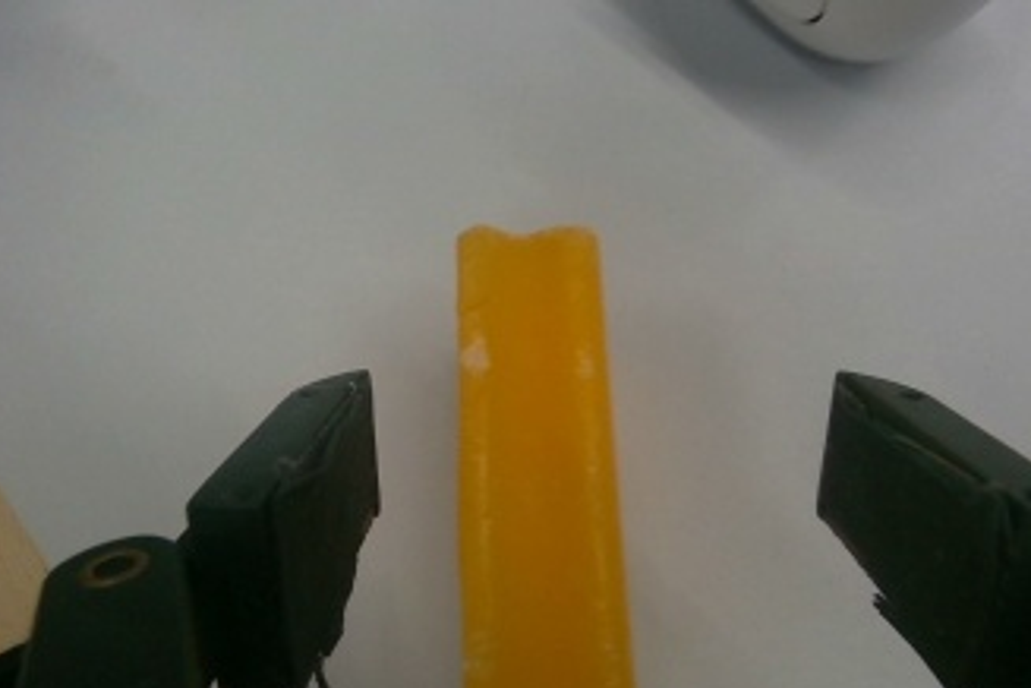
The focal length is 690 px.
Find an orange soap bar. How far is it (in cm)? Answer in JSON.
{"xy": [550, 683], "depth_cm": 11.2}
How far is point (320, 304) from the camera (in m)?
0.20
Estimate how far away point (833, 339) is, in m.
0.20
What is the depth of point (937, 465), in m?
0.07
